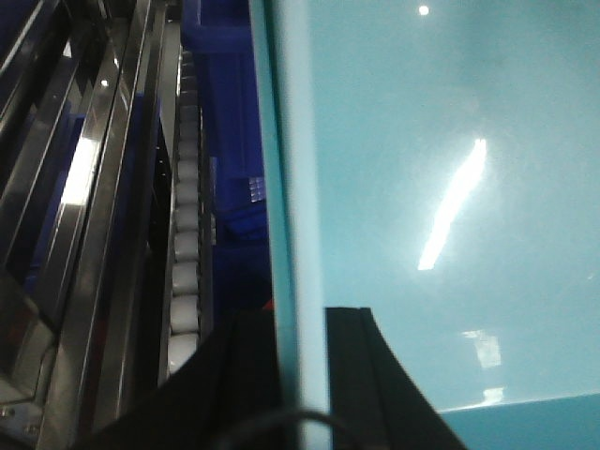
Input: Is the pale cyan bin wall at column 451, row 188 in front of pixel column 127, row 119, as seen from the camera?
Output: Yes.
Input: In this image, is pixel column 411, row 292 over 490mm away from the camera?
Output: No.
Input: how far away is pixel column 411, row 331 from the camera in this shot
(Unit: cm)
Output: ~19.7cm.
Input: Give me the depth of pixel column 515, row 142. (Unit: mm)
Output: ~203mm.
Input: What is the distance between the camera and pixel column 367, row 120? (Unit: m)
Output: ~0.197m.
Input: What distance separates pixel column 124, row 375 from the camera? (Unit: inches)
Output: ~15.1in.
